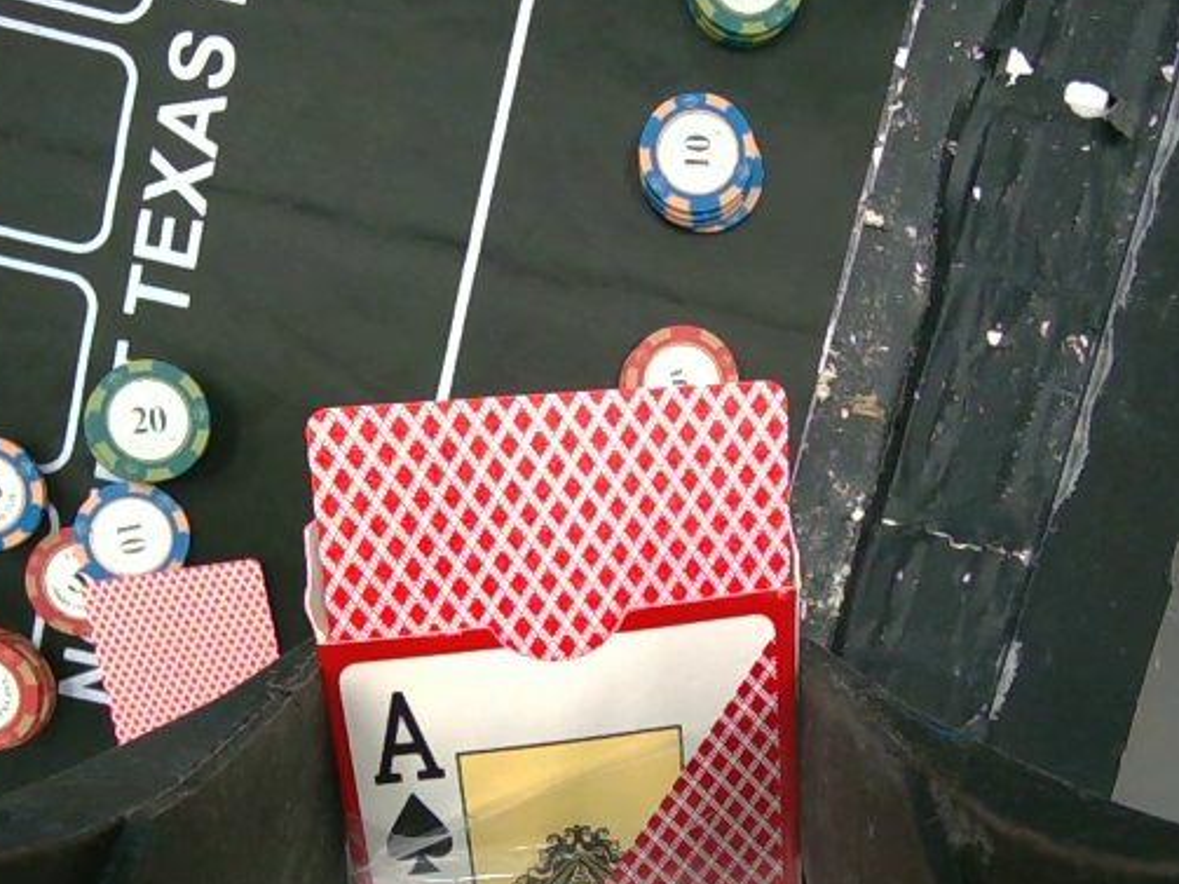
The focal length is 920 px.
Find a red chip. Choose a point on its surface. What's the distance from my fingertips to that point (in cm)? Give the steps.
Where the fingertips would meet: at (573, 654), depth ≈ 14.9 cm
Red chip: at (678, 357), depth ≈ 32.2 cm
Ahead = object depth − fingertip depth = 32.2 − 14.9 = 17.3 cm
Right of the fingertips ≈ 3.5 cm
Down from the fingertips ≈ -8.3 cm
Total distance = √(ahead² + right² + down²) = √(17.3² + 3.5² + (-8.3)²) = 19.5 cm
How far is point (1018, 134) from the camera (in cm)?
33.4
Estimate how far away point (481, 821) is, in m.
0.126
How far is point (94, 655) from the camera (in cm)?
33.2
